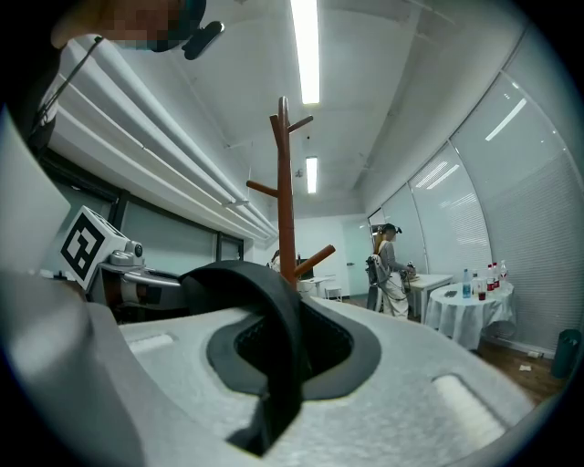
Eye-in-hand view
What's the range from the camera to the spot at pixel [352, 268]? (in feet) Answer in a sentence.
The camera sees the spot at pixel [352, 268] at a depth of 12.9 ft.
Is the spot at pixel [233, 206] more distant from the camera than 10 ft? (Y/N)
N
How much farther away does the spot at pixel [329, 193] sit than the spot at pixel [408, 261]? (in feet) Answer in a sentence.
Along the optical axis, the spot at pixel [329, 193] is offset behind the spot at pixel [408, 261] by 7.7 ft.
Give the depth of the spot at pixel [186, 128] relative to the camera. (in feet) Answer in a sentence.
The spot at pixel [186, 128] is at a depth of 4.2 ft.
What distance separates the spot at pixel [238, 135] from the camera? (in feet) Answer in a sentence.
Looking through the camera, the spot at pixel [238, 135] is about 6.9 ft away.
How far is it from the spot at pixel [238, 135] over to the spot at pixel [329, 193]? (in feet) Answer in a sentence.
The estimated distance from the spot at pixel [329, 193] to the spot at pixel [238, 135] is 11.1 ft.
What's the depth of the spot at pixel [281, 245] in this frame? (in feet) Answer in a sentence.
The depth at the spot at pixel [281, 245] is 0.9 ft.
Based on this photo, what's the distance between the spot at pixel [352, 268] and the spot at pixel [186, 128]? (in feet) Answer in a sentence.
The spot at pixel [352, 268] and the spot at pixel [186, 128] are 15.9 ft apart.
